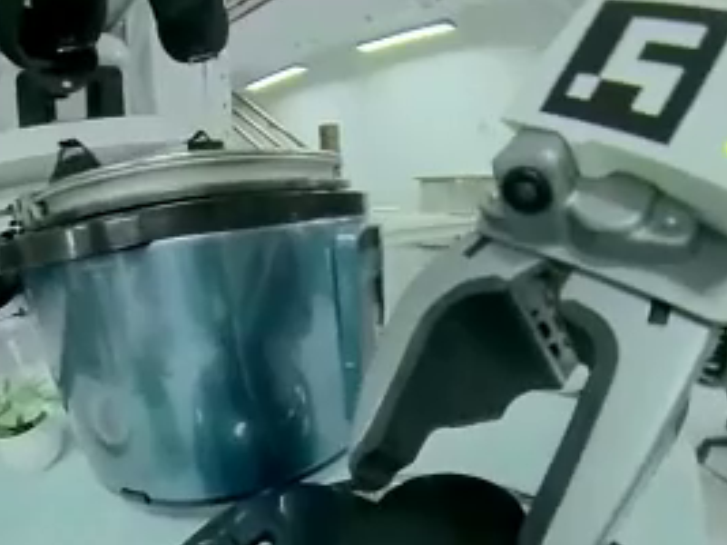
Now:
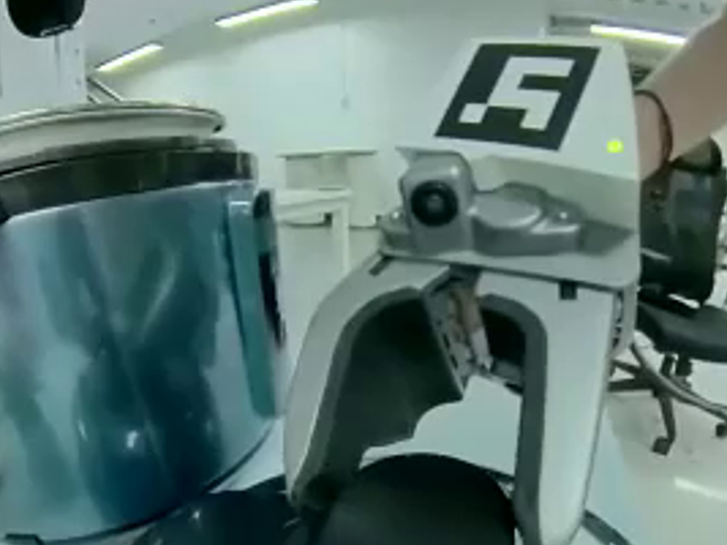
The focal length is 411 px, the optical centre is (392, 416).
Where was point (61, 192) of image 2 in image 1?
[196, 222]
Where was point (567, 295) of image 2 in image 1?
moved
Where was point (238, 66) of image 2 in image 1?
[378, 89]
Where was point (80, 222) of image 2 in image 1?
[210, 247]
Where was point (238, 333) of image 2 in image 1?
[338, 349]
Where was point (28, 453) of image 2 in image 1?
[152, 427]
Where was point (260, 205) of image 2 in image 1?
[367, 238]
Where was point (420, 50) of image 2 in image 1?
hidden
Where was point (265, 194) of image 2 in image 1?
[373, 229]
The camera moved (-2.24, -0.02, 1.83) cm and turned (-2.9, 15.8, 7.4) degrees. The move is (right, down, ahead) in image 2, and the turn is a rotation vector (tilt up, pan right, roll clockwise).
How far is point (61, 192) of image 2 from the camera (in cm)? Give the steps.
Match in image 1: (196, 222)
Lens distortion: too large to triangulate
Estimated depth ≈ 11.6 cm
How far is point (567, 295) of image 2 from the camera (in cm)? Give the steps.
Match in image 1: it moved, so can't triangulate
Estimated depth ≈ 13.3 cm
